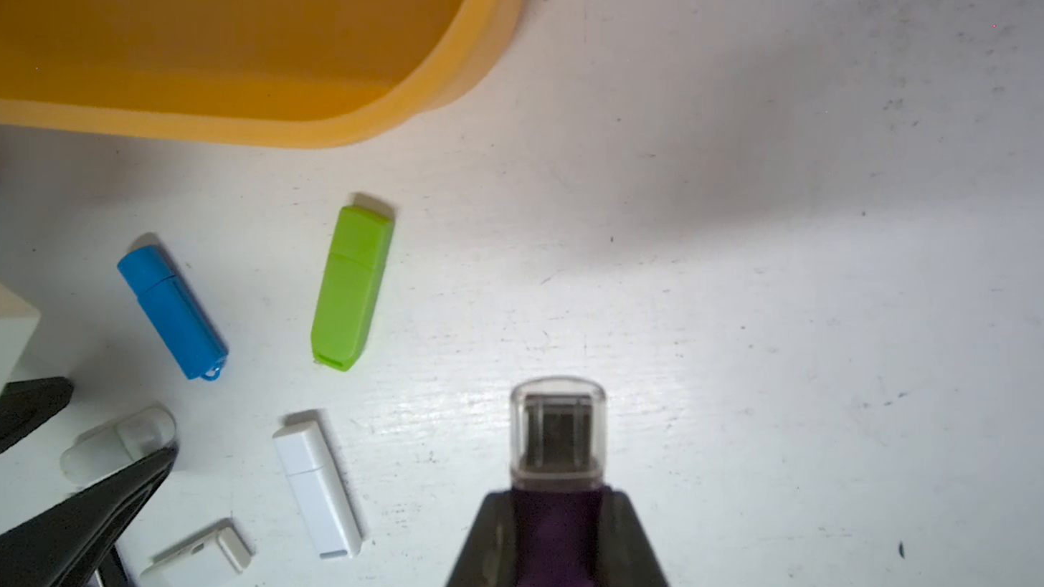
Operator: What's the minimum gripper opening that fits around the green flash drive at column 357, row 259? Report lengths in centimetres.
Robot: 2.0 centimetres
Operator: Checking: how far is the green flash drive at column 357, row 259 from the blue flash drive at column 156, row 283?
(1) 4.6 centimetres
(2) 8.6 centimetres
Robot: (2) 8.6 centimetres
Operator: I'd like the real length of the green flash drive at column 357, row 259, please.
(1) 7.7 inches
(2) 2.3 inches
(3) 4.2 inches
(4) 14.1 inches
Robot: (2) 2.3 inches
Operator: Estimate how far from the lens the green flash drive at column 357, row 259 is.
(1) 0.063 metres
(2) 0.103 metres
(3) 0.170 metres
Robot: (3) 0.170 metres
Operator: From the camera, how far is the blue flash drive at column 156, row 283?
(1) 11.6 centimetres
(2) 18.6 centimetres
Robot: (2) 18.6 centimetres
